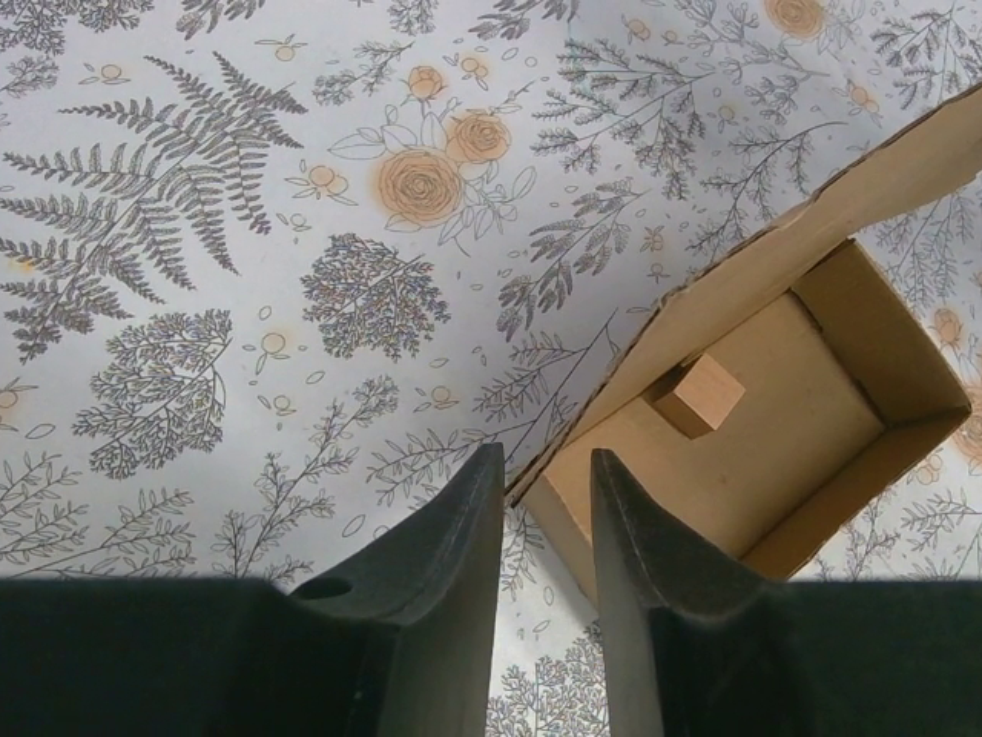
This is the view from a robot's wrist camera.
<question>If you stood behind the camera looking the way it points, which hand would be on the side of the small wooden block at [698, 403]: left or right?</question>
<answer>right</answer>
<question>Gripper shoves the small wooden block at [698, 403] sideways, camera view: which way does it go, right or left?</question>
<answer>right</answer>
